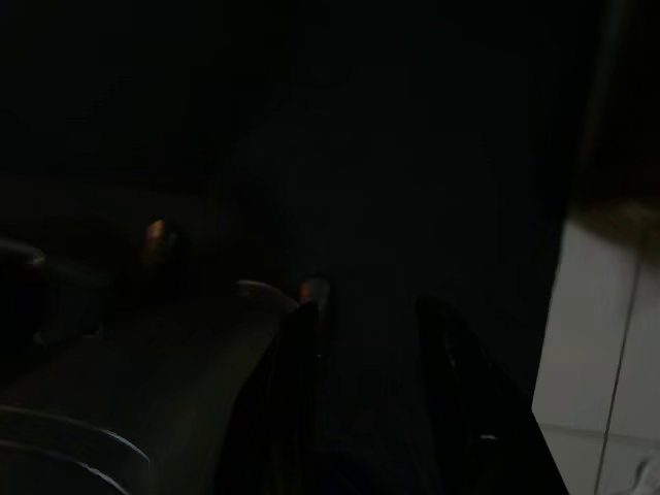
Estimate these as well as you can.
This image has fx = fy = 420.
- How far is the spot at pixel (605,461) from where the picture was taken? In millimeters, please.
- 668 mm
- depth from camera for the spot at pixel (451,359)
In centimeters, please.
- 7.9 cm
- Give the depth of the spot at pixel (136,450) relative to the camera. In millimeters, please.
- 124 mm
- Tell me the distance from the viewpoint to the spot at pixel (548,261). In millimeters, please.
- 656 mm
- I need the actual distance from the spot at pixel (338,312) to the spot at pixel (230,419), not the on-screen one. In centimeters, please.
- 60.6 cm
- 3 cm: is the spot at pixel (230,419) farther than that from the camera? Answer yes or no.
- yes
